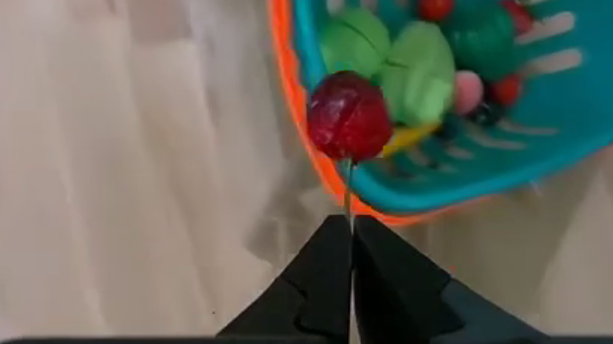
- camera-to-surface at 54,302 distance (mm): 300
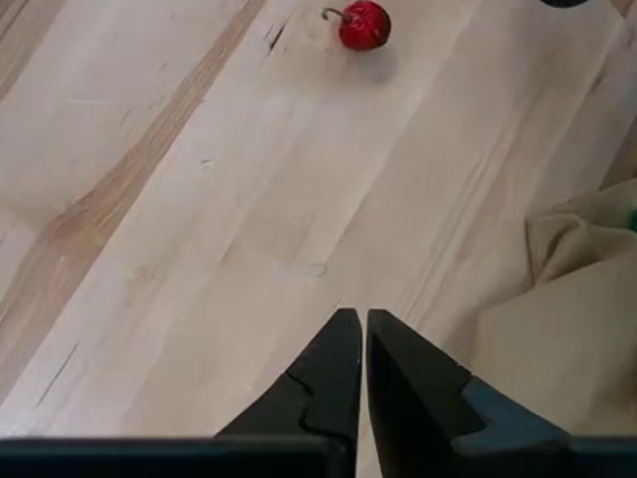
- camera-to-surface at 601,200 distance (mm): 312
